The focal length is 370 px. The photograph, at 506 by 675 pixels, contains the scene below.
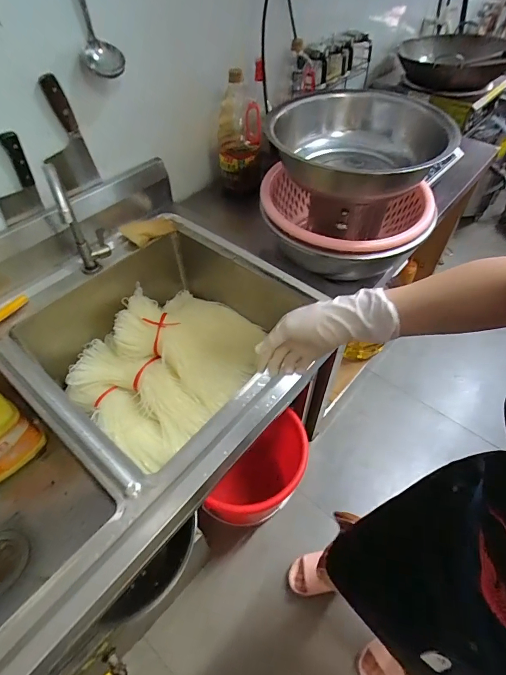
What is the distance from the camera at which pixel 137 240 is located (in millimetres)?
879

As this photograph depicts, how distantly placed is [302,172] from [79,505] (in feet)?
2.583

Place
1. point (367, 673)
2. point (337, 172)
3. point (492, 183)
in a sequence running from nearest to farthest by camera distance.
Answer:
1. point (337, 172)
2. point (367, 673)
3. point (492, 183)

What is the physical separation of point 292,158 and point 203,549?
39.75 inches

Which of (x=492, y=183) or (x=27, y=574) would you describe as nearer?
(x=27, y=574)

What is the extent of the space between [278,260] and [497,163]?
58.86 inches

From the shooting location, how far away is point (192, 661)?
1.026 meters

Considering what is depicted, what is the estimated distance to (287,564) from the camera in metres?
1.162

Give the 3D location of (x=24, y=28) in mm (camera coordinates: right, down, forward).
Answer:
(-367, -498, 602)

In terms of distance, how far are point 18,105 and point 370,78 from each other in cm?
125.8

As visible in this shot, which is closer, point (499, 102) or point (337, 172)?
point (337, 172)

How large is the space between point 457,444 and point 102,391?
125.4 cm

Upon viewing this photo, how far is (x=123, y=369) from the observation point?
0.895 meters

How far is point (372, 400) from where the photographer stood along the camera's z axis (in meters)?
1.447

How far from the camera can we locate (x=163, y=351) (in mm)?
899

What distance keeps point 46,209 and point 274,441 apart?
0.796 metres

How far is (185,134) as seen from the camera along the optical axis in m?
0.957

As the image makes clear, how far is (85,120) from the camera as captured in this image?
0.770m

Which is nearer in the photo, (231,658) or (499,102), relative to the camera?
(231,658)

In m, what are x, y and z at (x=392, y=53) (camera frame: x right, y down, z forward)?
(0.534, -1.091, 1.435)

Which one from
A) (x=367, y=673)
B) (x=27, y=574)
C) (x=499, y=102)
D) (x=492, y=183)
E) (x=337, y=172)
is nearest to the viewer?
(x=337, y=172)

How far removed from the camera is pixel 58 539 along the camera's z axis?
744mm

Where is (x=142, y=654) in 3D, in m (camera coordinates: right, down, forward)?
(-0.300, 0.861, 1.017)
